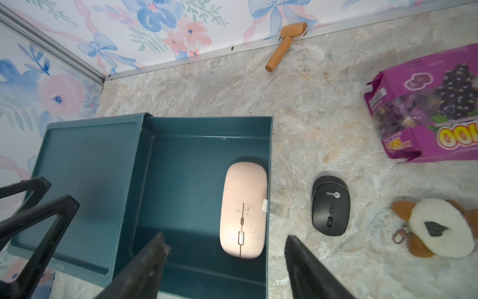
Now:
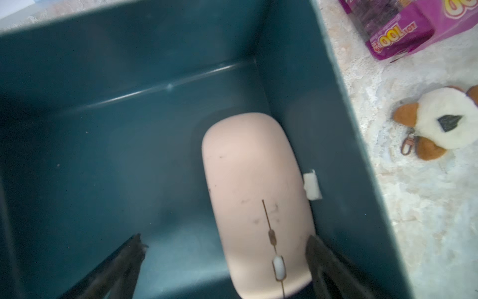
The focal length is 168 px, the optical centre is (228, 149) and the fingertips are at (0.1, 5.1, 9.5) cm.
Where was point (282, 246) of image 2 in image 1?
[245, 227]
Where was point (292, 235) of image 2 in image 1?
[251, 224]
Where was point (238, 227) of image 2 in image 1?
[229, 210]
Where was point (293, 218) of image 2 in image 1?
[255, 216]
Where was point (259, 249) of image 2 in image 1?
[234, 224]
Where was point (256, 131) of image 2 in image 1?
[253, 172]
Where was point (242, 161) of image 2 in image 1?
[241, 183]
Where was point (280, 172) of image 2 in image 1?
[256, 194]
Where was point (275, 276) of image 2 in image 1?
[238, 241]
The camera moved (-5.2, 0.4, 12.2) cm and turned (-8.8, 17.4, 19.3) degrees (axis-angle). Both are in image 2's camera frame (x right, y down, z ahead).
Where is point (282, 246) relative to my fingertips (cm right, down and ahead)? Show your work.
In image 1: (245, 227)
Lens distortion: small, but non-square pixels can throw off triangulation
Estimated depth ≈ 9.9 cm
Right of the camera ≈ 3.2 cm
Down from the camera ≈ 5.4 cm
From the fingertips = (right, down, depth) − fingertips = (3.2, 5.4, 9.9) − (0.1, 5.1, 9.5) = (3.1, 0.3, 0.4) cm
Is that point where the fingertips would close? maybe
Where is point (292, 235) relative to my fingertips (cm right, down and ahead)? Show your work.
In image 1: (251, 224)
Lens distortion: small
Corrected for the turn = (251, 224) rotated by (8.8, -17.4, -19.3) degrees = (219, 192)
Disparity in x = 219 − 292 = -73 px
Pixels from centre = 219 − 228 = -9 px
Depth = (focal length × move right − pixels from centre × move ahead) ÷ disparity = (168 × (-5.2) − (-9) × 12.2) ÷ (-73) = (-873.6 − (-109.8)) ÷ (-73) = -763.8 ÷ (-73) = 10.5 cm
Right of the camera ≈ 4.0 cm
Down from the camera ≈ 5.0 cm
From the fingertips = (right, down, depth) − fingertips = (4.0, 5.0, 10.5) − (0.1, 5.1, 9.5) = (3.9, -0.1, 1.0) cm
Is that point where the fingertips would close? maybe
